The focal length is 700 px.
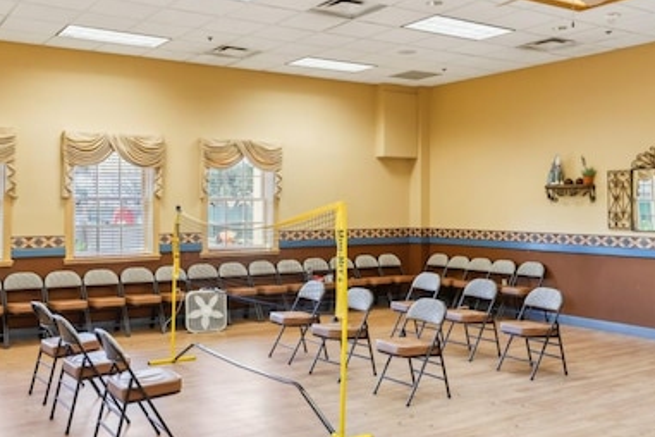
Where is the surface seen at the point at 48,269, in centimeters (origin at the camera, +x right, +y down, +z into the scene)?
(-358, 65, 889)

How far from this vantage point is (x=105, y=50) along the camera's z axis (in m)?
9.13

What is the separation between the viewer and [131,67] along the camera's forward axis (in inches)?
373

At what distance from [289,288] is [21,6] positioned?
517cm

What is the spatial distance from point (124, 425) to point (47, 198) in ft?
15.1

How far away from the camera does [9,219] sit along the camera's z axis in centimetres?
863

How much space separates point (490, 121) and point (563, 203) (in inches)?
73.4

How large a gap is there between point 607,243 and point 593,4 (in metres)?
3.75

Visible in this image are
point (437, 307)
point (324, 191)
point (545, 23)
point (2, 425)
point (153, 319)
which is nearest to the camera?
point (2, 425)

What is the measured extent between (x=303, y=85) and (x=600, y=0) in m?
5.38

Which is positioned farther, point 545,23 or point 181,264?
point 181,264

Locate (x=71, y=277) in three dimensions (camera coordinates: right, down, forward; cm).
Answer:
(-328, 76, 886)

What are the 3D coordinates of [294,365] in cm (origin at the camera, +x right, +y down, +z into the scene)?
(-34, 153, 728)

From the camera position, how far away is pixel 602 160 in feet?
31.1

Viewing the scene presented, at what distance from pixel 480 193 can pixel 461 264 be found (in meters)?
1.18

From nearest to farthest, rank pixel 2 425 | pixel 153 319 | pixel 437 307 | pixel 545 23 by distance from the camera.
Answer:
pixel 2 425 < pixel 437 307 < pixel 545 23 < pixel 153 319

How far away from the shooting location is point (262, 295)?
10.1m

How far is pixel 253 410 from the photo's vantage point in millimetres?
5693

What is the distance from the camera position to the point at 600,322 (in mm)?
9521

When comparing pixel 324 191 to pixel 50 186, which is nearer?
pixel 50 186

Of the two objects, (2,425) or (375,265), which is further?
(375,265)

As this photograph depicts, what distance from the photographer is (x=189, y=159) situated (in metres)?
9.99

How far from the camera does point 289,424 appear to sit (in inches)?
210
